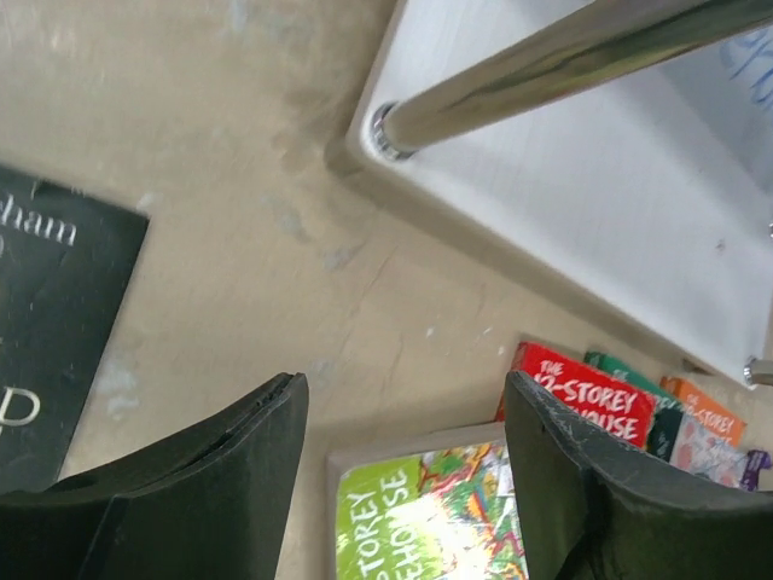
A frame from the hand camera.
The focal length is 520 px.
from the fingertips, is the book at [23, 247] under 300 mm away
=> yes
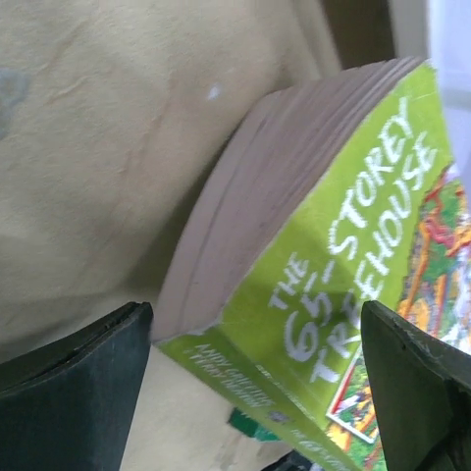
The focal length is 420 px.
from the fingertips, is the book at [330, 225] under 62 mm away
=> yes
